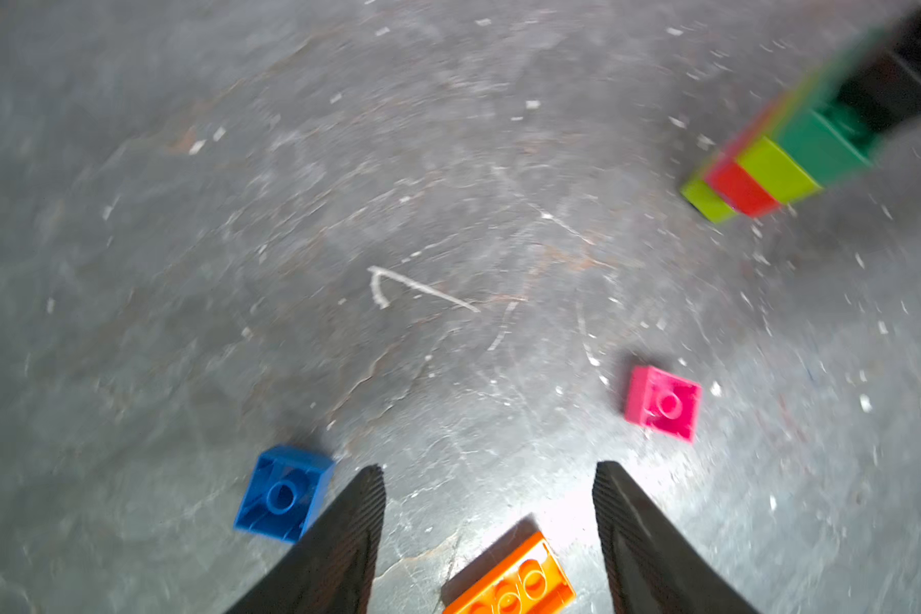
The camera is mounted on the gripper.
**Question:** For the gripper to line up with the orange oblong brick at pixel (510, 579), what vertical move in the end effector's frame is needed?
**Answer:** down by 12.0 cm

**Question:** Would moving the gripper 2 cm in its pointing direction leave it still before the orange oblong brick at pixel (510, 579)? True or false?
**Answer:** true

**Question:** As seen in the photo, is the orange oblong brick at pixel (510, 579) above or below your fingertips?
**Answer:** below

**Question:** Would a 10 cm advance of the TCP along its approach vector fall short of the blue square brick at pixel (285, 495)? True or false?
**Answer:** false

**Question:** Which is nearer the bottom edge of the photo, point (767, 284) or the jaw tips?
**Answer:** the jaw tips

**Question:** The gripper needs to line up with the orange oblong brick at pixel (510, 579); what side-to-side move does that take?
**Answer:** right by 1.1 cm

